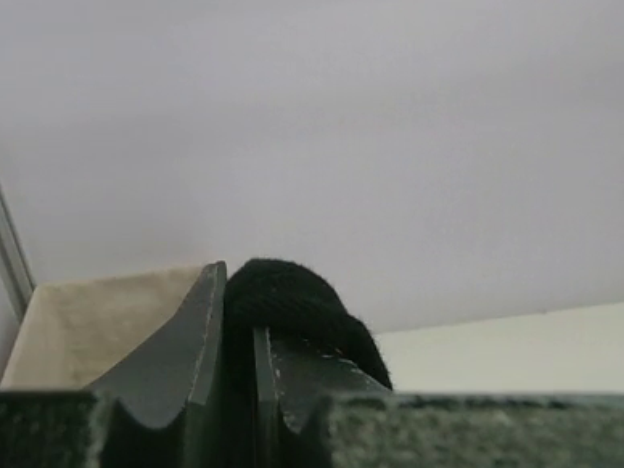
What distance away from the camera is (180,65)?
713 millimetres

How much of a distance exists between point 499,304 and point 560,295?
0.318 feet

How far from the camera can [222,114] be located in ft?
2.48

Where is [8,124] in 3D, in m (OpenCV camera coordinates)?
(-0.361, -0.130, 0.714)

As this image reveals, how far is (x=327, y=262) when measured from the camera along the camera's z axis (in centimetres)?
91.1

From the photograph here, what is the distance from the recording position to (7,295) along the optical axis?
80.7 cm

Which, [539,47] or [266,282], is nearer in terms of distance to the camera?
[266,282]

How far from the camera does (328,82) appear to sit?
0.76 meters

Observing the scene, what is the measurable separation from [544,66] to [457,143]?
0.453 feet

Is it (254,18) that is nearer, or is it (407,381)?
(254,18)

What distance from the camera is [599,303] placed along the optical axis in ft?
3.41

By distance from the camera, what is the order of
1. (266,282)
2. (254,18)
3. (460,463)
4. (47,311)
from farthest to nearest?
1. (47,311)
2. (254,18)
3. (266,282)
4. (460,463)

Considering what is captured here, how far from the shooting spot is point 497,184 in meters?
0.88

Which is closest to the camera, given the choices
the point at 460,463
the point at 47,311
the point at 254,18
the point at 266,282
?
the point at 460,463

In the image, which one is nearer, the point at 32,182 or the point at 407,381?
the point at 32,182

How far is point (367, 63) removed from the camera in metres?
0.75

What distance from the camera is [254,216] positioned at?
33.31 inches

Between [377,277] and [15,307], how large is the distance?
0.51m

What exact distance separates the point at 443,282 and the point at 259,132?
37.5 centimetres

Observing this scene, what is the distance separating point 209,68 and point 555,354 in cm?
62.1

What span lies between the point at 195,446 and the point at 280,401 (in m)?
0.03

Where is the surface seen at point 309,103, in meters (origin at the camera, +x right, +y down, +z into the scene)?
(-0.004, -0.159, 0.768)

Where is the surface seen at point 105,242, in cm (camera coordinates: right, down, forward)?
(-27.9, 1.1, 83.0)
